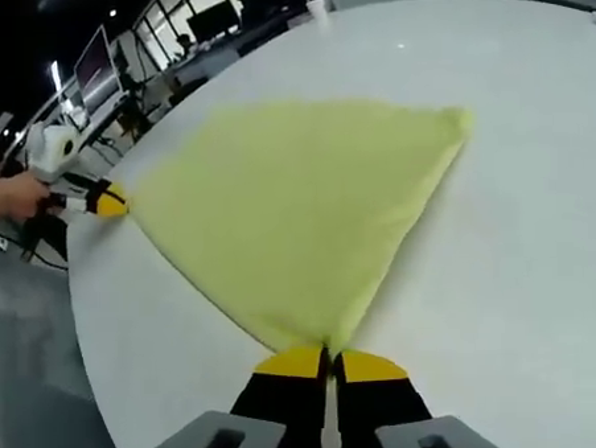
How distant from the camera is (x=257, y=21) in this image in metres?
2.092

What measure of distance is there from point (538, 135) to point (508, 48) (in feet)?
0.732

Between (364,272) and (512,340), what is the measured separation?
0.266ft

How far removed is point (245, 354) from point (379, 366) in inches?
3.24

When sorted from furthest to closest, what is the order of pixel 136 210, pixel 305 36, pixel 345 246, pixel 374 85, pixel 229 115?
pixel 305 36, pixel 229 115, pixel 136 210, pixel 374 85, pixel 345 246

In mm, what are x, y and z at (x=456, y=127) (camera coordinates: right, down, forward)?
(119, -74, 179)

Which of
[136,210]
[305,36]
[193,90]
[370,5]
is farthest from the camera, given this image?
[193,90]

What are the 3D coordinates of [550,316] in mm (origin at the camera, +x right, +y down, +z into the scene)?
(111, 43, 81)

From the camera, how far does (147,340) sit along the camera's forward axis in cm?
17.8

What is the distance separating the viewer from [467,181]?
0.487 feet

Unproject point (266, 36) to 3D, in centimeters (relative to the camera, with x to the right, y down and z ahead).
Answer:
(-31.1, -159.7, 199.3)

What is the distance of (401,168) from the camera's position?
0.174 metres

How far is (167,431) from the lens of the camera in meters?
0.123

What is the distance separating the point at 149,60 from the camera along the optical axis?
4.883 m

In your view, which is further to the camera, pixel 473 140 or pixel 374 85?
pixel 374 85

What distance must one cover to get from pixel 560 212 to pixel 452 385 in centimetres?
11.4

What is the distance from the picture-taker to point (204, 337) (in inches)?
6.23

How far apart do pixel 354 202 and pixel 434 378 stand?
0.113 meters

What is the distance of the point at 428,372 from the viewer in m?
0.097

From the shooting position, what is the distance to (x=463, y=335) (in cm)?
10.0

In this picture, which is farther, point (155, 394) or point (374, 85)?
point (374, 85)

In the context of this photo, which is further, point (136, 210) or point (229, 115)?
point (229, 115)

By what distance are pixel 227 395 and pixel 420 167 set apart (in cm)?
18.0
